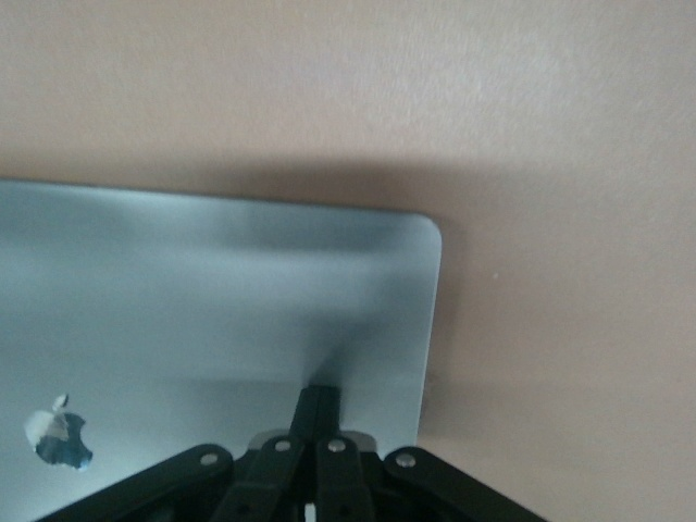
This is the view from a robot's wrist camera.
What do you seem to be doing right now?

I seem to be holding my gripper over a silver laptop, perhaps about to touch or move it.

Say the depth of point (178,160). Use m. Return JSON.

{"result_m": 0.153}

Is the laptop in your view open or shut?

It looks shut, with the outside of its lid showing.

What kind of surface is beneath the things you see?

A plain tan or beige surface

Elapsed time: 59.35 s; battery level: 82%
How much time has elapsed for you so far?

59.35 seconds have elapsed.

Range to point (175,356), in m? Return JSON.

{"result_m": 0.164}

How far is the lid seen at (218,294) from where the picture was taken, in m? Return JSON.

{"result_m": 0.155}

